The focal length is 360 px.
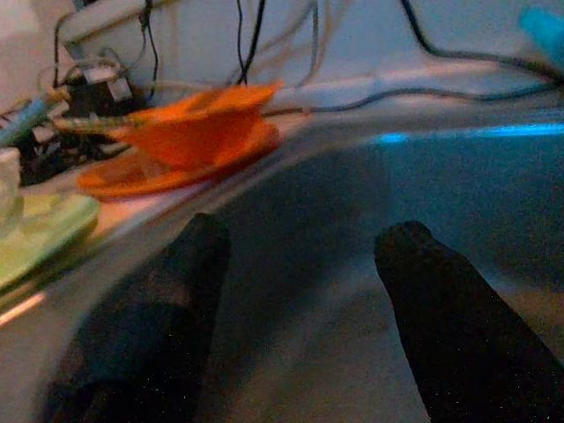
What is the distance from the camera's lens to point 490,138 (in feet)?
0.958

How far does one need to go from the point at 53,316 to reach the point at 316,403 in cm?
21.6

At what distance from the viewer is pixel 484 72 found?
0.341 meters

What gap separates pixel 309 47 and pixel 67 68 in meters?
0.606

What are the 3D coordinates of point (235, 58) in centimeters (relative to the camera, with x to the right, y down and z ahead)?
(-6.6, -21.3, 50.5)

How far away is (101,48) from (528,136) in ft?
2.517

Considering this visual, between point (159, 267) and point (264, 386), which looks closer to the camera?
point (159, 267)

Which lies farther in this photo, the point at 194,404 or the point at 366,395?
the point at 366,395

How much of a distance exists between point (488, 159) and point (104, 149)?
0.543m

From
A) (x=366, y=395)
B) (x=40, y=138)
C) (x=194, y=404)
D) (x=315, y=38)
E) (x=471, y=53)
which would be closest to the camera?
(x=194, y=404)

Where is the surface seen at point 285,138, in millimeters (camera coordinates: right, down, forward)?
(4, -76, 393)

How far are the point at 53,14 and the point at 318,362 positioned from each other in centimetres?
85.6

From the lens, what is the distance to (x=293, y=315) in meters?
0.349

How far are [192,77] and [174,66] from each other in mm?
44

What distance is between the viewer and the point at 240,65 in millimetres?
505

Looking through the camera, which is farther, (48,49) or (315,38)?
(48,49)

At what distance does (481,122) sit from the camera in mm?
308

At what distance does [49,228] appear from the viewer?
263 mm

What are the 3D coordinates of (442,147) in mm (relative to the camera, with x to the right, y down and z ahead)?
(144, -54, 315)

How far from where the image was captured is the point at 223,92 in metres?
0.445

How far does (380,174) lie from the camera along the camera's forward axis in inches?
13.78

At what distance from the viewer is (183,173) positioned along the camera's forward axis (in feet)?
1.142

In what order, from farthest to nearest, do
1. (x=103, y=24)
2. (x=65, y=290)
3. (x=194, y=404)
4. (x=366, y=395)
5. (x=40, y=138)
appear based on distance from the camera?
1. (x=103, y=24)
2. (x=40, y=138)
3. (x=366, y=395)
4. (x=65, y=290)
5. (x=194, y=404)
